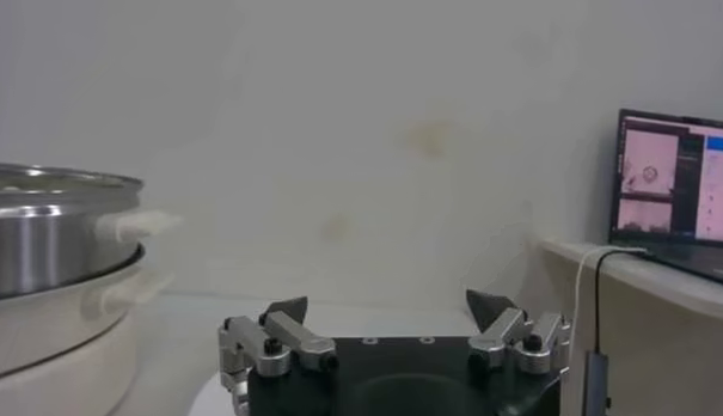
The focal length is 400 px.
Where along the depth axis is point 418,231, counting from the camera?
28.5in

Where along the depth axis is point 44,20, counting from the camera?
26.1in

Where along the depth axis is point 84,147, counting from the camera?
26.9in

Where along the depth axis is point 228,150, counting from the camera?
27.4in

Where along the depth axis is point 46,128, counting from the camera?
26.6in

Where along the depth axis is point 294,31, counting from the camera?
26.7in

